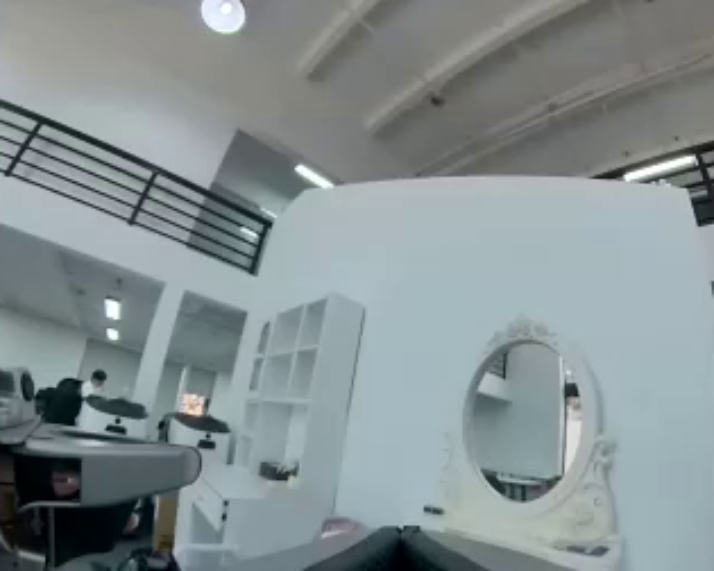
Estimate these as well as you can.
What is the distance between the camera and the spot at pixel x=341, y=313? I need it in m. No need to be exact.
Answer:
The spot at pixel x=341, y=313 sits about 1.93 m away.
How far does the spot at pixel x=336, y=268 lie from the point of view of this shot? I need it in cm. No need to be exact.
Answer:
253 cm, roughly.
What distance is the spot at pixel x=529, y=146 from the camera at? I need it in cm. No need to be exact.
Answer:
The camera is 497 cm from the spot at pixel x=529, y=146.
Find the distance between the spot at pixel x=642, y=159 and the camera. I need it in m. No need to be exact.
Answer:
It's 3.99 m away.
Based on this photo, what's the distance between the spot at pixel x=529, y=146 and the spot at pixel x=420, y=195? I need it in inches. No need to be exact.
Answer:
It comes to 161 in.
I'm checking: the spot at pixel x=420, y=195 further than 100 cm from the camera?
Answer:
Yes
